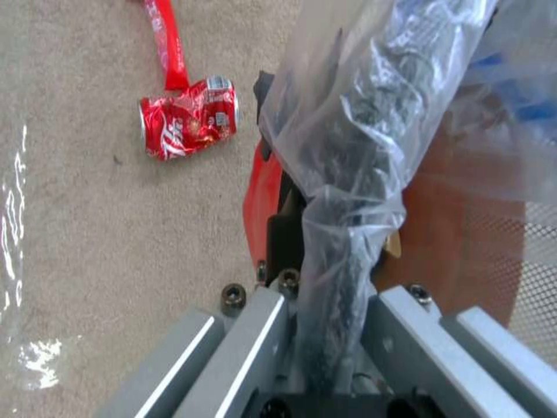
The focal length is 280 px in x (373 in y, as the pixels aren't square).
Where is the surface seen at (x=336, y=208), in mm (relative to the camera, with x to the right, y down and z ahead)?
(17, 1, 82)

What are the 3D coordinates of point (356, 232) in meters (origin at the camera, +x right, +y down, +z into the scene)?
(0.022, 0.006, 0.081)

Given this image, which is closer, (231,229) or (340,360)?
(340,360)

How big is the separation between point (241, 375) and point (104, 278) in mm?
363

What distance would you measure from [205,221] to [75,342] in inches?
7.58

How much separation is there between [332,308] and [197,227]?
350 millimetres

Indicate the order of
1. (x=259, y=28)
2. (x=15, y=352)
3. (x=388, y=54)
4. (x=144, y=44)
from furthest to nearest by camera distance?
(x=259, y=28), (x=144, y=44), (x=15, y=352), (x=388, y=54)

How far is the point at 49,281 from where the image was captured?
0.335 m

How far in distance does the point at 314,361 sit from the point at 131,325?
1.169ft

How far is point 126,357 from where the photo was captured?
365 millimetres

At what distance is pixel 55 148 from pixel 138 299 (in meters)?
0.172

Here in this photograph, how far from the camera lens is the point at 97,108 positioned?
1.185ft

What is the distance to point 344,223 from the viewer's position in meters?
0.082

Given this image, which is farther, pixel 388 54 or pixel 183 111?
pixel 183 111

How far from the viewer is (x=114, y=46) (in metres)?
0.371

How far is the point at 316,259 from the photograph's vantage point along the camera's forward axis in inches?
3.35

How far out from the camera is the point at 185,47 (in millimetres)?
410

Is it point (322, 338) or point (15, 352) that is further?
point (15, 352)

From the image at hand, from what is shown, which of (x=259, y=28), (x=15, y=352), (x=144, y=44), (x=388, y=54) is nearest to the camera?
(x=388, y=54)

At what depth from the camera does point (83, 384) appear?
1.130 feet

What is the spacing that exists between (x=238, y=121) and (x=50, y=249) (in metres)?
0.272

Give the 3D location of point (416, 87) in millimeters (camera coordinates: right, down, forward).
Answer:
(38, -25, 79)

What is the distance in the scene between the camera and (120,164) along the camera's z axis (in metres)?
0.370
